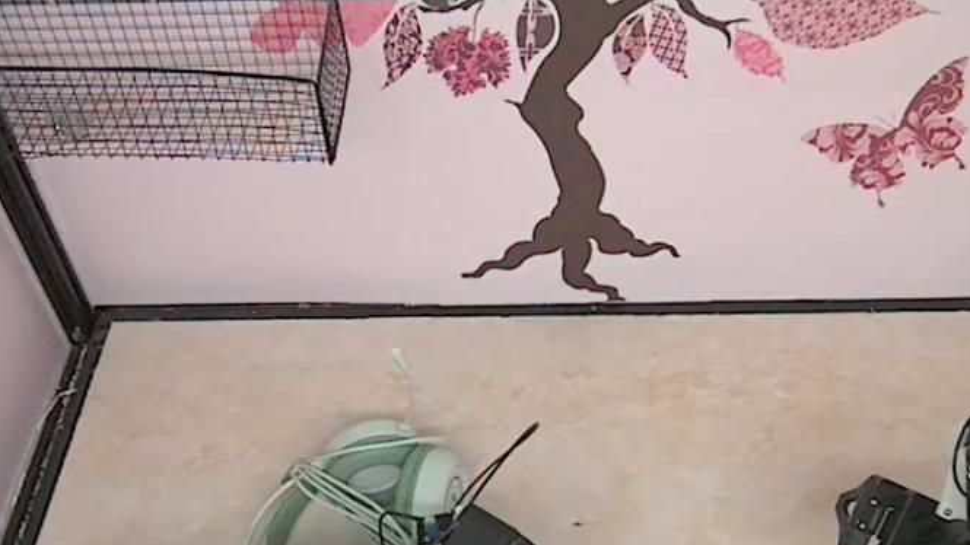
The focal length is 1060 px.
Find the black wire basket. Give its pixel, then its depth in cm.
(216, 72), 80.6 cm
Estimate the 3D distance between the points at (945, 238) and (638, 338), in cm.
37.6
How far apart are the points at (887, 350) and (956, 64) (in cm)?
31.2
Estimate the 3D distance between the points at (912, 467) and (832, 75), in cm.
40.8
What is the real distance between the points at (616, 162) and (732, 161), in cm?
12.6
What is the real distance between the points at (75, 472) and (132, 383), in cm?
13.0
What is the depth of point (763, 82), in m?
1.066
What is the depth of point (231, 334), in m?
1.243
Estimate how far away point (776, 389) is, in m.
1.163
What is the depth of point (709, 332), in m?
1.220
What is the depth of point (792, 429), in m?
1.130
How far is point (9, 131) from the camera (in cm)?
105.2
